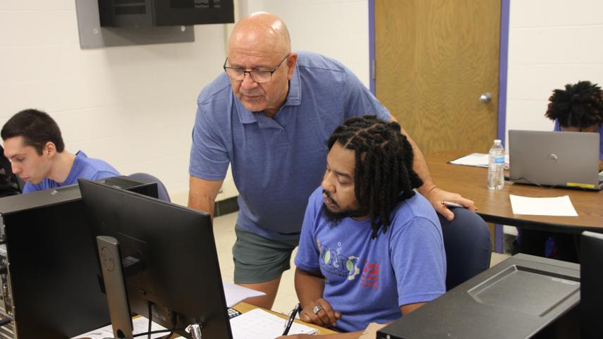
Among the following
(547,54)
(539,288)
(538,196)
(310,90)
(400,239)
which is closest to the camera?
(539,288)

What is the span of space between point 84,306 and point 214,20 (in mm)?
2883

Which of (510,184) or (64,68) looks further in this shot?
(64,68)

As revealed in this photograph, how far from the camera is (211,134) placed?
2.07 meters

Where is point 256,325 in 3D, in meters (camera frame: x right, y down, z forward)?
(-0.11, 0.39, 1.61)

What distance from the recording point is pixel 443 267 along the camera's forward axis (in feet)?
5.09

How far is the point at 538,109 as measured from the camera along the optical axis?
3686 mm

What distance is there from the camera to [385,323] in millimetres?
1653

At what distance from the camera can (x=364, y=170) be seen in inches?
63.8

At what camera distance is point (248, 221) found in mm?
2307

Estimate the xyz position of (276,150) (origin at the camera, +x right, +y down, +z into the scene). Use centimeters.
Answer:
(-8, -6, 209)

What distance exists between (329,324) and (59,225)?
2.42 feet

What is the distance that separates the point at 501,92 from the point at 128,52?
2.37 meters

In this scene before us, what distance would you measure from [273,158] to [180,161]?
2.71 m

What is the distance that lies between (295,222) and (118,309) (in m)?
0.94

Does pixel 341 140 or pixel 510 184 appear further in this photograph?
pixel 510 184

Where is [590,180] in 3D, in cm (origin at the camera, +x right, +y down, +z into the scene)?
(116, 5, 260)

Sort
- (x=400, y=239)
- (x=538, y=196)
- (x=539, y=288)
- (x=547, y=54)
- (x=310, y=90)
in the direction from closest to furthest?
(x=539, y=288) < (x=400, y=239) < (x=310, y=90) < (x=538, y=196) < (x=547, y=54)

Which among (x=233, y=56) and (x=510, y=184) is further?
(x=510, y=184)

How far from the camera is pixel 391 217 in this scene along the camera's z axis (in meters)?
1.63

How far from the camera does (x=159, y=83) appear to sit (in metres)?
4.46

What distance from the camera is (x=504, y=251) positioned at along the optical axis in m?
4.00

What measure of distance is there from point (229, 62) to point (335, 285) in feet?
2.27
